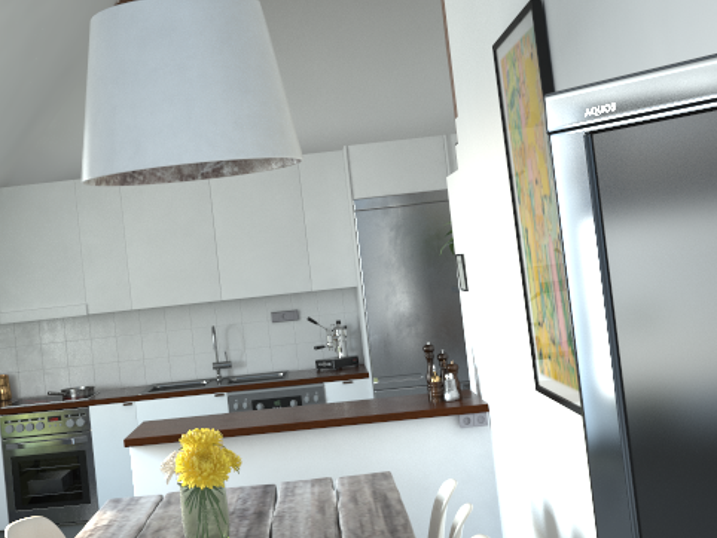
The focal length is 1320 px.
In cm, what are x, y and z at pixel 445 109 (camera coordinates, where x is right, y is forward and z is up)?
(60, 920, 111)

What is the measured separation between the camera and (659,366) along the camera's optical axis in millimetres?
910

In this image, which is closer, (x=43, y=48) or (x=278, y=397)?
(x=43, y=48)

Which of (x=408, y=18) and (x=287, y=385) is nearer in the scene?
(x=287, y=385)

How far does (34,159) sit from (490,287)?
457 cm

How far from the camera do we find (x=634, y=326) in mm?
924

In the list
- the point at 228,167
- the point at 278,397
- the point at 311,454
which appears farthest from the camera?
the point at 278,397

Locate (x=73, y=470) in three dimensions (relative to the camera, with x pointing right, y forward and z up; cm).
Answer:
(-182, 838, -129)

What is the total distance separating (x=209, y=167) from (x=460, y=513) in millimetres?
1412

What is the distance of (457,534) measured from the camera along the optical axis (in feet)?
13.8

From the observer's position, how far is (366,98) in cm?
919

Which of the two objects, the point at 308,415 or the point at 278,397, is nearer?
the point at 308,415

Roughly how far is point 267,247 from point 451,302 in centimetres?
126

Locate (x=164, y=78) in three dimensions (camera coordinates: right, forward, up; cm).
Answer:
(-56, 378, 55)

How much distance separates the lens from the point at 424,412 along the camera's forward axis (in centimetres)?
612

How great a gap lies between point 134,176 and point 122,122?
1.81 ft

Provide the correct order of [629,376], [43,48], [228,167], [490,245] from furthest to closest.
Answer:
[43,48] > [490,245] > [228,167] > [629,376]

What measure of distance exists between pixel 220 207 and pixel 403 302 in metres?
1.37

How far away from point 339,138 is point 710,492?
27.5 feet

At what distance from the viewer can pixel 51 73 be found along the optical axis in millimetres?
8317

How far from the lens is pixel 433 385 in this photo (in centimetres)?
638

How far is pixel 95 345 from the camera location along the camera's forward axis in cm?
912

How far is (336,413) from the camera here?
6290 mm
